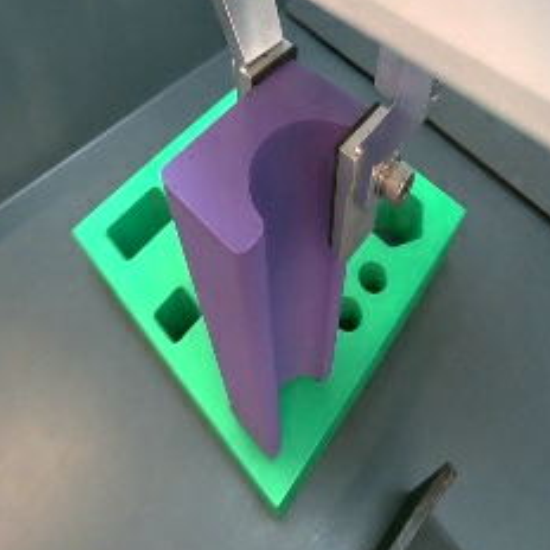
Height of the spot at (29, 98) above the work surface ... 53 millimetres
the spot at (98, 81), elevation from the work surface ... 37 millimetres
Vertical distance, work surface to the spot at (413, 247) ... 49 millimetres
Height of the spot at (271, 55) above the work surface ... 209 millimetres
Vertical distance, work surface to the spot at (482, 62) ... 245 millimetres
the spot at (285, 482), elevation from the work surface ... 49 millimetres
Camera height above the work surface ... 285 millimetres
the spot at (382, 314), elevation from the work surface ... 49 millimetres
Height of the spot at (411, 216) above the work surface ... 32 millimetres
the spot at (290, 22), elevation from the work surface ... 0 millimetres
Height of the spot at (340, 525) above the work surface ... 0 millimetres
